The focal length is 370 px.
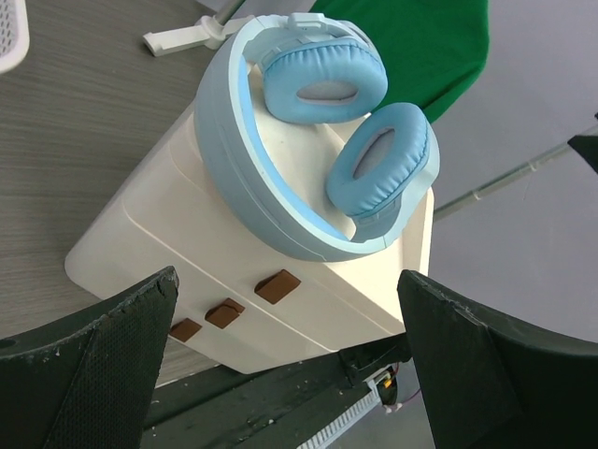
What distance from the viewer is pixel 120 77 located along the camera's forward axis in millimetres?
536

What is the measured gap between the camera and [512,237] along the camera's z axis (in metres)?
0.81

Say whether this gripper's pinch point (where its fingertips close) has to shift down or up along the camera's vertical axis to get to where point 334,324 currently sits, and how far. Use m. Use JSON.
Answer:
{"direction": "down", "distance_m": 0.072}

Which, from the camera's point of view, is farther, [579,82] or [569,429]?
[579,82]

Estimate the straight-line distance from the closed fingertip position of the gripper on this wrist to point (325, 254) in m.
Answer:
0.09

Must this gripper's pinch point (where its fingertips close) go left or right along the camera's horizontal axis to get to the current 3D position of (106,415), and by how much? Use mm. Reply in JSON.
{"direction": "left", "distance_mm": 44}

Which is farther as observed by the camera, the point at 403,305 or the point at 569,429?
the point at 403,305

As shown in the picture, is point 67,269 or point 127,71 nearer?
point 67,269

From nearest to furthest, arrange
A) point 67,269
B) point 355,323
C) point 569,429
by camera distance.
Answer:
point 569,429 < point 355,323 < point 67,269

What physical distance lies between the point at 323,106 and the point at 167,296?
0.24 metres

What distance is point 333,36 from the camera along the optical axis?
268 mm

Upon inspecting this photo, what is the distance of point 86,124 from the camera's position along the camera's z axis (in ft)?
1.52

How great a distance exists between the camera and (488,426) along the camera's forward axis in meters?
0.08

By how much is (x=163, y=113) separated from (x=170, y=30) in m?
0.17

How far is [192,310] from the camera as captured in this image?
36.4cm

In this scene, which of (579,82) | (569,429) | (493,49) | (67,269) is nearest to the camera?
(569,429)

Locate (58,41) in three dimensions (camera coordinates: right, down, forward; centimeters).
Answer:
(-32.4, -24.8, 48.6)

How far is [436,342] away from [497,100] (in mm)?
879

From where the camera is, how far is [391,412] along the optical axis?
655 mm

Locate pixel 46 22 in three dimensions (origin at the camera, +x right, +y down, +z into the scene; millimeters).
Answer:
(-339, -272, 486)

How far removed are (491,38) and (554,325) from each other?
646 mm

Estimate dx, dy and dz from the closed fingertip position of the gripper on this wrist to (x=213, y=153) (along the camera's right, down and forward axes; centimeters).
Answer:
(-4.8, -6.1, 6.7)

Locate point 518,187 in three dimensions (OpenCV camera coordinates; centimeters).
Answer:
(48.0, -8.6, 80.0)

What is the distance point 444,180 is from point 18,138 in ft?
2.74

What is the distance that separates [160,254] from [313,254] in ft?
0.48

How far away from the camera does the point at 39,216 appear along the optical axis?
15.07 inches

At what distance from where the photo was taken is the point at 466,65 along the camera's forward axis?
48.9 centimetres
